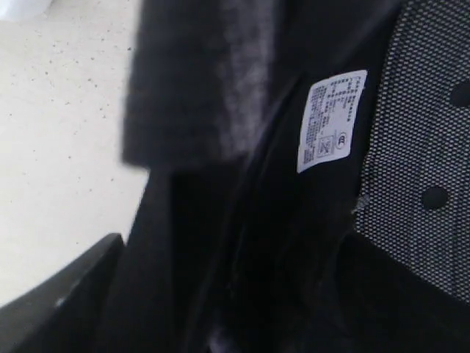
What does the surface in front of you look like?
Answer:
It is a pale, off-white surface with small dark specks.
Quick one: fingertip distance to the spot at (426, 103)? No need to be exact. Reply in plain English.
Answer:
0.12 meters.
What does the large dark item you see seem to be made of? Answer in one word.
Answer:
Fabric
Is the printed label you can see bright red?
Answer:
No, it's whitish.
